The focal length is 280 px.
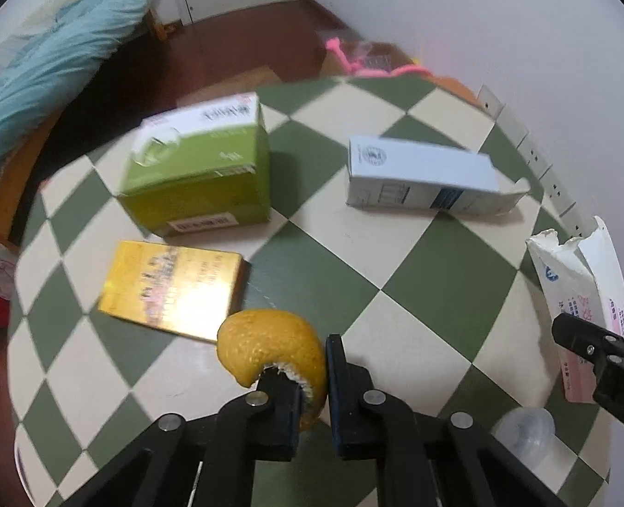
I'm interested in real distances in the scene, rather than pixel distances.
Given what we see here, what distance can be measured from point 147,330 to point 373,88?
294mm

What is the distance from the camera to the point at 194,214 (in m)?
0.161

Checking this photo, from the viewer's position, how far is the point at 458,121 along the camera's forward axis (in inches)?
9.06

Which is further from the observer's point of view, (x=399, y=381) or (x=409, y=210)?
(x=409, y=210)

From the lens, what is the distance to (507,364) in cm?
14.0

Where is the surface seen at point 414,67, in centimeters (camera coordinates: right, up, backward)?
(28.2, 52.2, -62.6)

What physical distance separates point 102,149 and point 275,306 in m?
0.277

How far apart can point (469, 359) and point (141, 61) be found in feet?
6.858

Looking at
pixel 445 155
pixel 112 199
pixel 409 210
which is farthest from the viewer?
pixel 112 199

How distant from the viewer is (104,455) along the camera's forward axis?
0.120 metres

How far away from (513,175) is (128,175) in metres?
0.300

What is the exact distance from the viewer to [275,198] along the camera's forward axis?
0.196 m

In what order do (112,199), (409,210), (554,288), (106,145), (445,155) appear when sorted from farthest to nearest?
(106,145) > (112,199) > (409,210) > (445,155) > (554,288)

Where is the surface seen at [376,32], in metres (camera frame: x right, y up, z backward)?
(0.256, 0.902, -0.867)

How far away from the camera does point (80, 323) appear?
0.162 m

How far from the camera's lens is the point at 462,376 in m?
0.140

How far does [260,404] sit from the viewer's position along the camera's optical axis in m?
0.069

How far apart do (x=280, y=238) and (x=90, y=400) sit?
18.8 centimetres

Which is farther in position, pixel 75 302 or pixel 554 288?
pixel 75 302

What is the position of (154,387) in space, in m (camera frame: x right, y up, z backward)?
(-0.101, -0.084, -0.144)

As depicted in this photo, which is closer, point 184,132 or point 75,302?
point 184,132

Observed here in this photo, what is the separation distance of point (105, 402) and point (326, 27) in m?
1.838

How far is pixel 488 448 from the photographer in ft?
0.151
